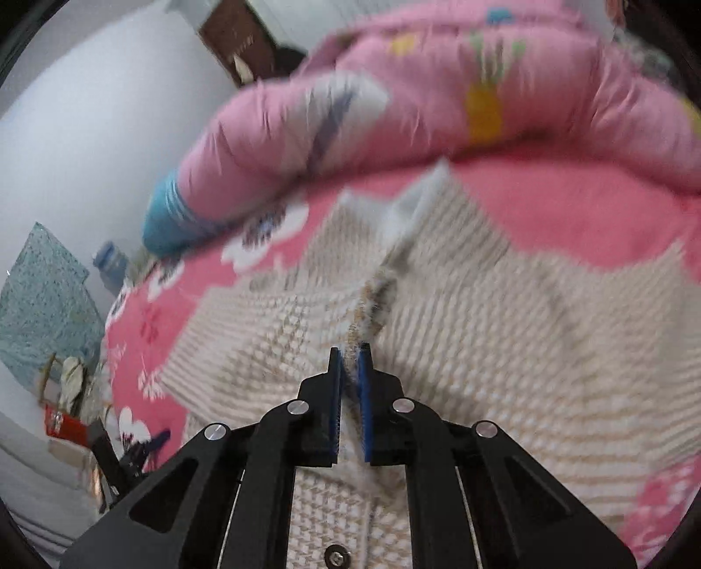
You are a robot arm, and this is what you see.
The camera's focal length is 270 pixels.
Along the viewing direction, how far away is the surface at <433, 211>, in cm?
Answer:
26.0 centimetres
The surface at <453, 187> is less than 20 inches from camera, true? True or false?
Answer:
true
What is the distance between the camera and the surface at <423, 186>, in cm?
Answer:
27.1 centimetres
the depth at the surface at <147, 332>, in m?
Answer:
0.538 metres
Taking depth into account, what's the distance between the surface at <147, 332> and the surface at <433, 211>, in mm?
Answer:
680 millimetres
